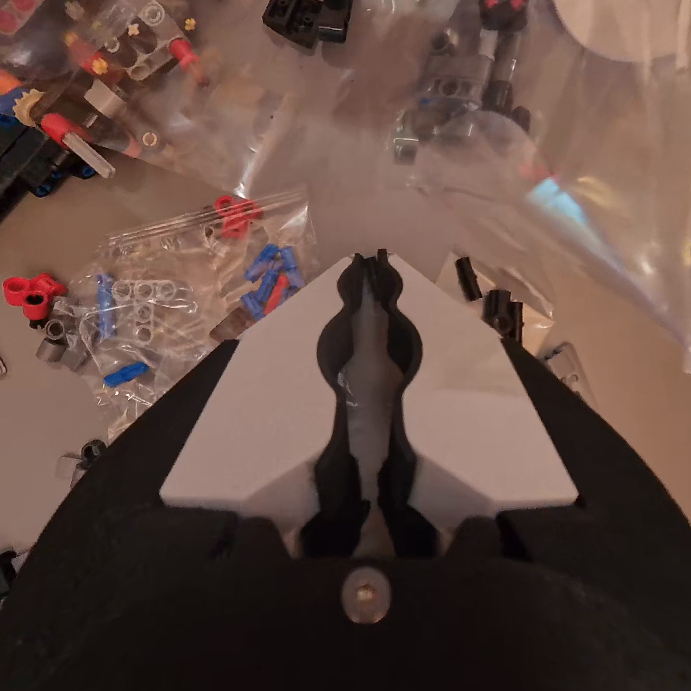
Operator: Need depth of the spot at pixel [465, 140] from the camera. Tell me briefly.
Robot: Close to 146 millimetres.
Operator: i need the depth for the spot at pixel [283, 440]
Tell me briefly.
Robot: 75 millimetres, roughly.
Operator: how far apart the spot at pixel [448, 279] and the spot at pixel [37, 35]
Answer in a sentence.
Robot: It comes to 154 millimetres.
Operator: Tell me if the spot at pixel [37, 35] is nearer to the camera than 50 millimetres.
Robot: Nope
Operator: Tell me if the spot at pixel [448, 279] is beyond 60 millimetres from the camera.
Robot: Yep
Operator: How far is the spot at pixel [85, 210] from where the picture was taken? Answer in a sentence.
Robot: It's 164 millimetres away.
